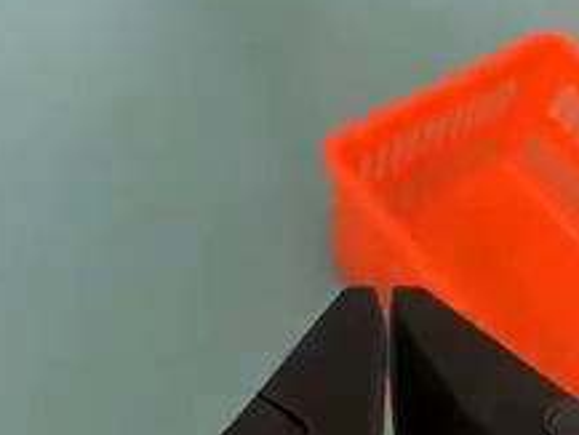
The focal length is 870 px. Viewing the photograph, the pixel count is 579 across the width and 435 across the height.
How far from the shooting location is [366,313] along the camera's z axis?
9.7cm

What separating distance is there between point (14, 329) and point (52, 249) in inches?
1.19

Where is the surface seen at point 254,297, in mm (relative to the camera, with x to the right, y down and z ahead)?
(-11, 26, 289)

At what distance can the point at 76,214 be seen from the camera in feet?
0.970

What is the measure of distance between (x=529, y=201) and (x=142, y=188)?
14.3 centimetres

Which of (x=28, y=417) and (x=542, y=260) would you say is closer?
(x=28, y=417)

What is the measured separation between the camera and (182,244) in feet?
0.972

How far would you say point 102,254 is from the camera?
289 mm

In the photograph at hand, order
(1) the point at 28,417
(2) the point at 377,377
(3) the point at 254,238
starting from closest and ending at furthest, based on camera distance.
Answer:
(2) the point at 377,377 < (1) the point at 28,417 < (3) the point at 254,238

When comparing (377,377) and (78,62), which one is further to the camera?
(78,62)

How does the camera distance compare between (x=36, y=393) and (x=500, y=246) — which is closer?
(x=36, y=393)

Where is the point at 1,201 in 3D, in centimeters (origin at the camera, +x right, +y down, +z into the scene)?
(-9.5, -0.6, 29.4)

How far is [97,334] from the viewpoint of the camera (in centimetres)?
27.2

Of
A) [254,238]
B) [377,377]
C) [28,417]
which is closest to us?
[377,377]

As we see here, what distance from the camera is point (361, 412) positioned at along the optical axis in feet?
0.242

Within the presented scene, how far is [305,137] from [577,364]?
127 millimetres

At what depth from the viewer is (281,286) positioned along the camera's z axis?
292 mm

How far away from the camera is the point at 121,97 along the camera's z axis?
0.327 metres

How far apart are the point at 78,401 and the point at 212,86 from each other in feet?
0.438

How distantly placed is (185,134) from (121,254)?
2.22 inches

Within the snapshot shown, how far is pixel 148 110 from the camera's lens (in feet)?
1.070

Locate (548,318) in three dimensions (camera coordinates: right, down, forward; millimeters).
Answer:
(89, 35, 299)
